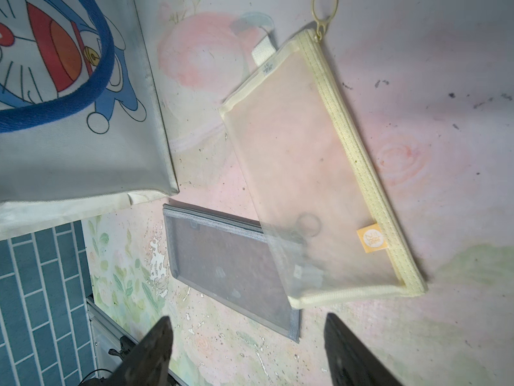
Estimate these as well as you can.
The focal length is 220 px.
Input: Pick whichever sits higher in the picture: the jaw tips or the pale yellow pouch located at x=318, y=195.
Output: the pale yellow pouch located at x=318, y=195
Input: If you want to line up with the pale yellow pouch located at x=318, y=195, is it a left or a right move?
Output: right
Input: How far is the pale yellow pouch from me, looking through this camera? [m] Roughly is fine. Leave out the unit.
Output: 0.21
